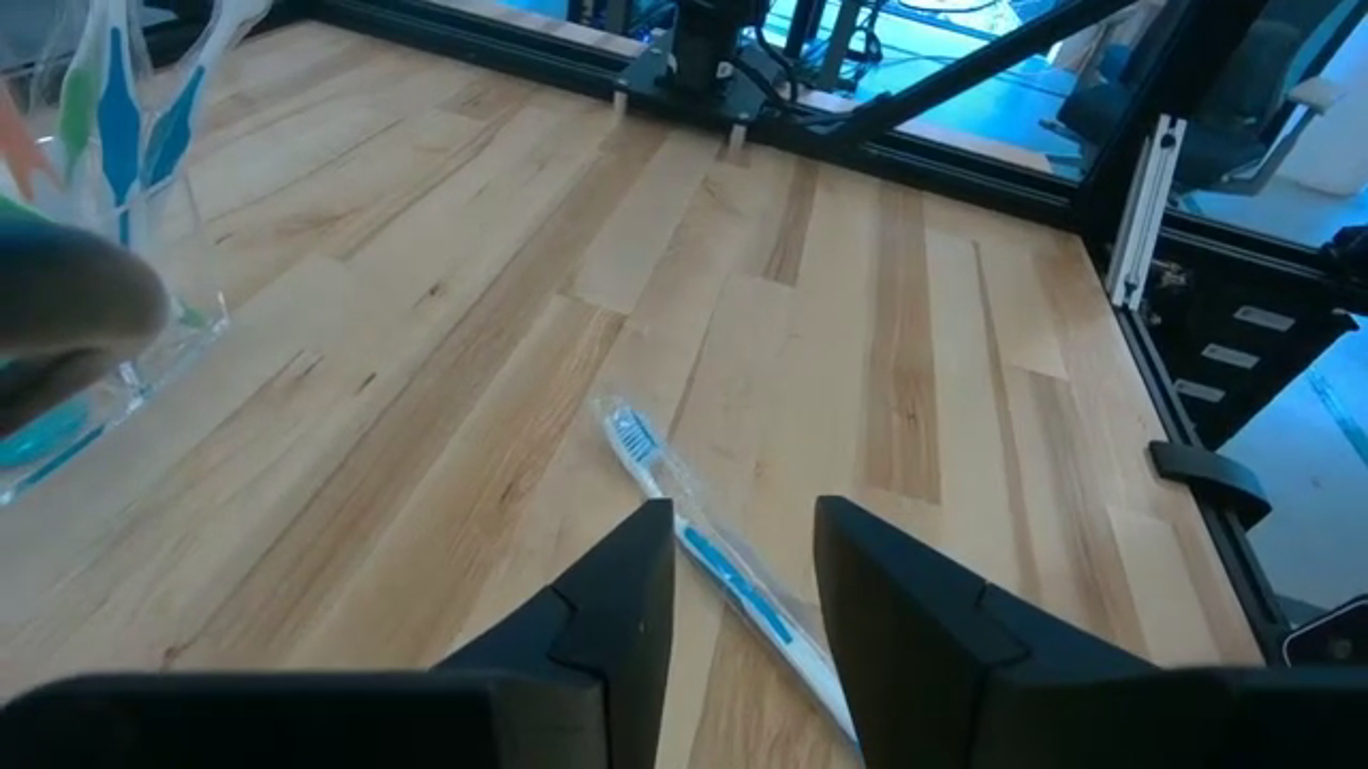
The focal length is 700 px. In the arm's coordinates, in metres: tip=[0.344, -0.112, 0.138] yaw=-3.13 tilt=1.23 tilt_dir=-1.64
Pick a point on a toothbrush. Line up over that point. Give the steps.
Toothbrush: pixel (638, 447)
Going straight down, the gripper lands: below the image
Gap right in the image ≈ -0.004 m
Gap up in the image ≈ 0.150 m
Image right, in the arm's axes = (cos(yaw), sin(yaw)) = (cos(-3.13), sin(-3.13)) = (-1.000, -0.012)
Image up, in the arm's axes = (-sin(yaw), cos(yaw)) = (0.012, -1.000)
Move = gap right * image right + gap up * image up = -0.004 * (-1.000, -0.012) + 0.150 * (0.012, -1.000) = (0.006, -0.150) m
Target = tip + move = (0.344, -0.112) + (0.006, -0.150) = (0.350, -0.262) m
Length of the move = sqrt(0.006^2 + (-0.150)^2) = 0.150 m
Already lined up (within 0.02 m)? 0.150 >= 0.02, so no
